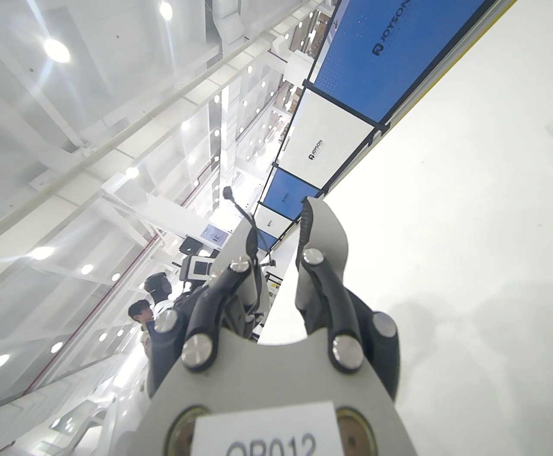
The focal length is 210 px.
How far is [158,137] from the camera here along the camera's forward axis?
6.35 meters

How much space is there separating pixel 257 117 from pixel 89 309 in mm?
10439

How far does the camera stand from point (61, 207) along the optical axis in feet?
16.26

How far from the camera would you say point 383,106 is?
2203mm

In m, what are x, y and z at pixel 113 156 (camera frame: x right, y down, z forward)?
(-5.094, -1.882, 5.855)

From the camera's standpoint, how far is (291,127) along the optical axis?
276.6 cm

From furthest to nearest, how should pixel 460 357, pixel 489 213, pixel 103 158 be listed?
1. pixel 103 158
2. pixel 489 213
3. pixel 460 357

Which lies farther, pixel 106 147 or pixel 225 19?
pixel 225 19

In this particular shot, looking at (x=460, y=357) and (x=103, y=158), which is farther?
(x=103, y=158)

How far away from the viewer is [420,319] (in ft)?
0.60

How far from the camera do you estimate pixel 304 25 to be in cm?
969.8

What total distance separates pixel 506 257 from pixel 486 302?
0.123ft

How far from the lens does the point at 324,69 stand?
208.5cm

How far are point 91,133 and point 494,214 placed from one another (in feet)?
27.69

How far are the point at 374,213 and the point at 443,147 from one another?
13.8 centimetres

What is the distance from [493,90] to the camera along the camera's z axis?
0.795ft

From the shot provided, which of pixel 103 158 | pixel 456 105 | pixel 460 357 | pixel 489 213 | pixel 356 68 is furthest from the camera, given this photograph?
pixel 103 158

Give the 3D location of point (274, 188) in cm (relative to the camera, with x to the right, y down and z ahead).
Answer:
(-10.3, -60.0, 389.3)

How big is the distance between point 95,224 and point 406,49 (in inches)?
334.54

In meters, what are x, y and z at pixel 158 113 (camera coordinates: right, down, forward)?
(-4.138, -3.594, 6.565)

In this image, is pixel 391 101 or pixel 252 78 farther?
pixel 252 78

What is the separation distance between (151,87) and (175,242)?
571.9 centimetres

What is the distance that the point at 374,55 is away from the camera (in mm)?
1866
